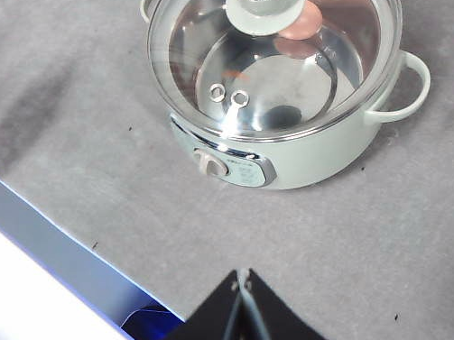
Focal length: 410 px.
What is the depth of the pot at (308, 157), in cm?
37.1
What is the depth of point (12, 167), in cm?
54.6
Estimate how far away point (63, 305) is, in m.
0.471
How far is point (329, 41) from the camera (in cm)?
47.4
